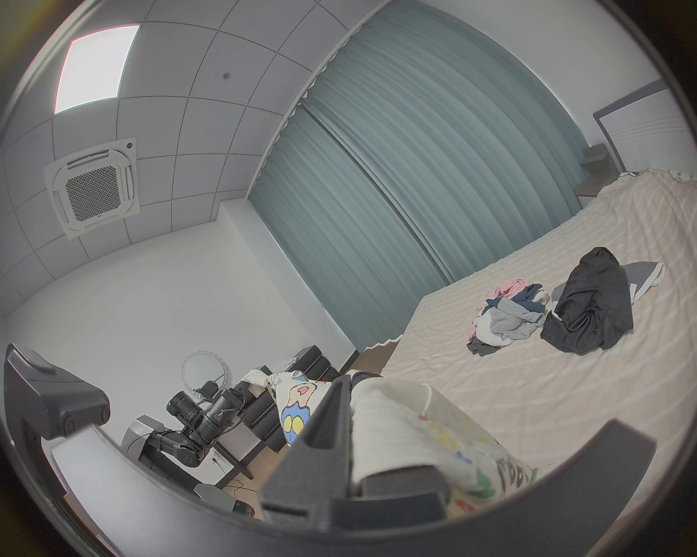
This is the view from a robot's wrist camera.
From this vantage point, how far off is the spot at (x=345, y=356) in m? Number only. 2.45
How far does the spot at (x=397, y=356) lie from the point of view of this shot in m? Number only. 1.06
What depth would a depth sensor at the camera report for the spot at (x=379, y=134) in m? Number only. 1.42
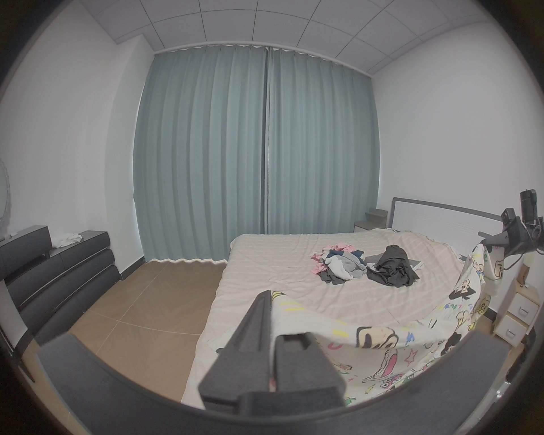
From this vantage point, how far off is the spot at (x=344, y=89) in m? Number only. 1.54
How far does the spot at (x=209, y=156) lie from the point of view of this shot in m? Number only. 1.48
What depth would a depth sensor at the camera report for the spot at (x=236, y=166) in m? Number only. 1.55
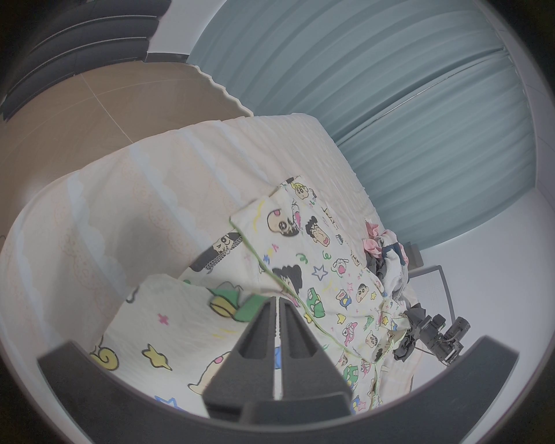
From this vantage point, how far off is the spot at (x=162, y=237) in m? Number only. 0.11
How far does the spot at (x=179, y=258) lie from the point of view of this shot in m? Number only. 0.11
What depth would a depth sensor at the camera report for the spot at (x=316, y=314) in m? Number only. 0.18
